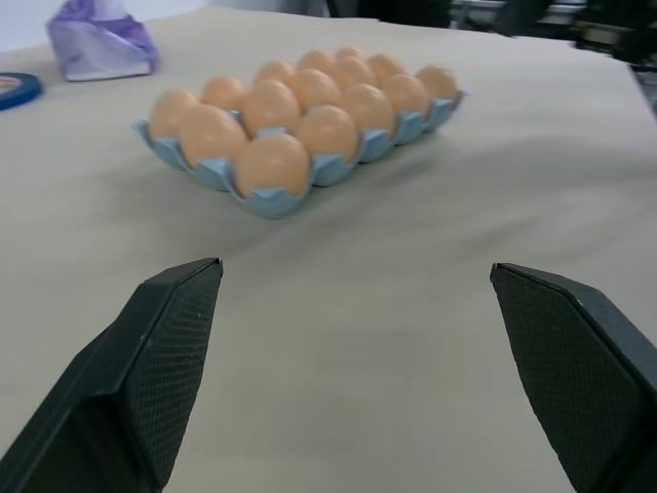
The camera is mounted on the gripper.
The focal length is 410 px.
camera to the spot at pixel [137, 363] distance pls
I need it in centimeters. The spot at pixel [137, 363] sits about 6.1cm away.
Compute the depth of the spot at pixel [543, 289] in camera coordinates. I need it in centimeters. 8.1cm or so.
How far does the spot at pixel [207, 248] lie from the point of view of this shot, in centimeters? 23.0cm from the camera.
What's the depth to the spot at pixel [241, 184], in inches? I'd say 8.8in.
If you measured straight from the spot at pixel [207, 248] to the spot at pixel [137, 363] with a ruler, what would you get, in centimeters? Close to 17.5cm.
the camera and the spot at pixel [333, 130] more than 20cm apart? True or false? True.
